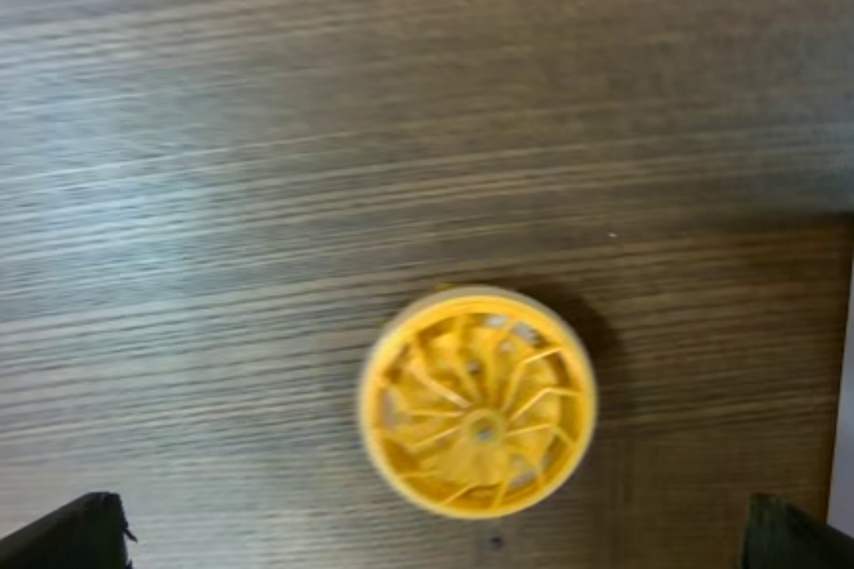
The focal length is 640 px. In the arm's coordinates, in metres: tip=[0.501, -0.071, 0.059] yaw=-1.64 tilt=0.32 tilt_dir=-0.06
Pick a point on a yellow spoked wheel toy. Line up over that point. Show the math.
Yellow spoked wheel toy: at (477, 396)
Going straight down, the gripper lands at: (431, 426)
Offset right in the image ~ 0.010 m
Offset up in the image ~ 0.007 m
Image right, in the arm's axes = (cos(yaw), sin(yaw)) = (cos(-1.64), sin(-1.64)) = (-0.069, -0.998)
Image up, in the arm's axes = (-sin(yaw), cos(yaw)) = (0.998, -0.069)
Move = offset right * image right + offset up * image up = 0.010 * (-0.069, -0.998) + 0.007 * (0.998, -0.069) = (0.006, -0.010) m
Goal = tip + move = (0.501, -0.071) + (0.006, -0.010) = (0.507, -0.081) m
Length of the move = sqrt(0.006**2 + (-0.010)**2) = 0.012 m
Lined up before the move (within 0.02 m)? 0.012 < 0.02, so yes
